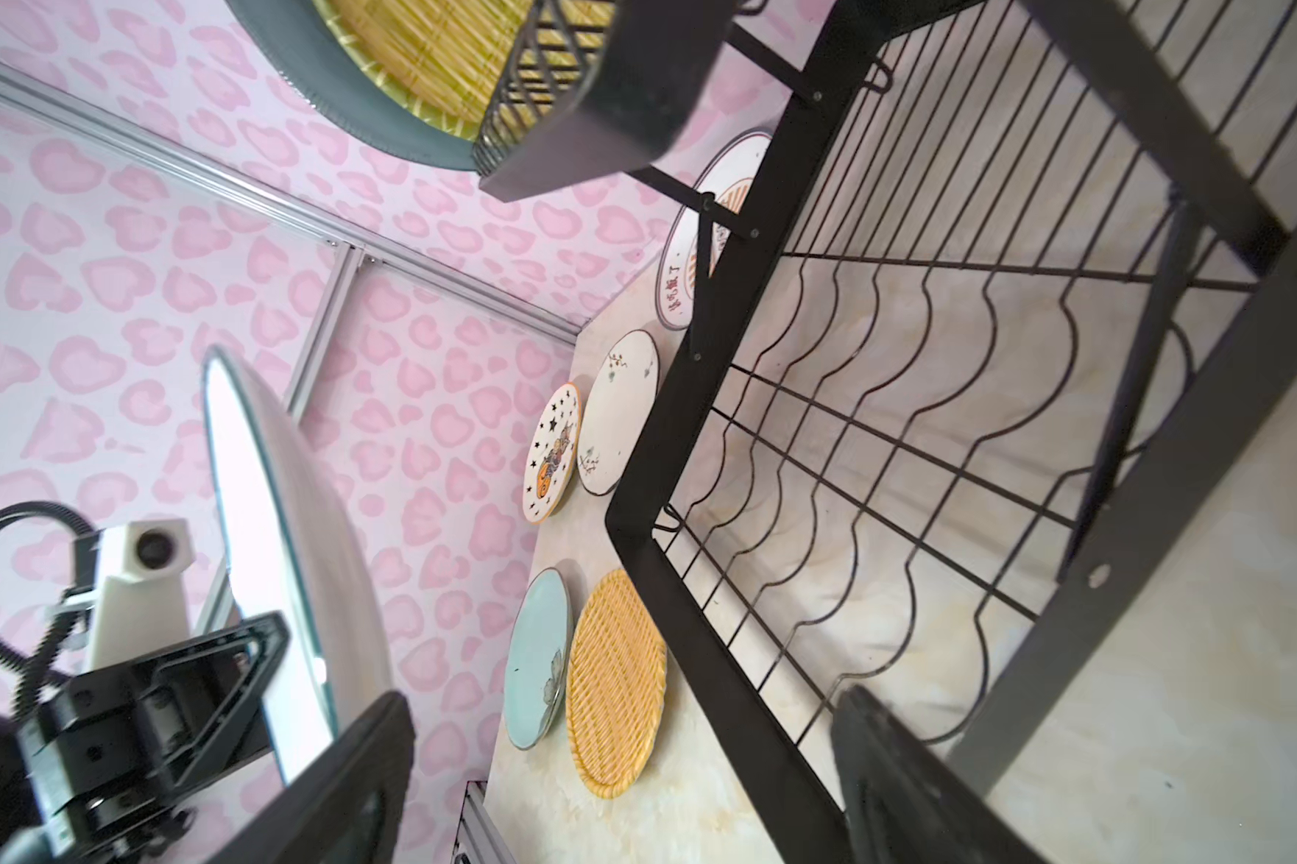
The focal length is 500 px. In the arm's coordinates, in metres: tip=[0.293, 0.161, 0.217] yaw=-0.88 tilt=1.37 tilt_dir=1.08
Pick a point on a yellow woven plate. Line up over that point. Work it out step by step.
Yellow woven plate: at (617, 644)
Going straight down, the gripper lands at: (1121, 774)
Gap right in the picture ≈ -0.336 m
Gap up in the picture ≈ 0.131 m
Picture right, in the arm's axes = (cos(yaw), sin(yaw)) = (cos(-0.88), sin(-0.88)) = (0.637, -0.771)
Picture up, in the arm's axes = (-sin(yaw), cos(yaw)) = (0.771, 0.637)
Move = gap right × picture right + gap up × picture up = -0.336 × (0.637, -0.771) + 0.131 × (0.771, 0.637) = (-0.113, 0.343) m
Target = tip + move = (0.293, 0.161) + (-0.113, 0.343) = (0.180, 0.504) m
Length of the move = √((-0.113)² + 0.343²) = 0.361 m
Lined up before moving (within 0.02 m)? 0.361 ≥ 0.02, so no
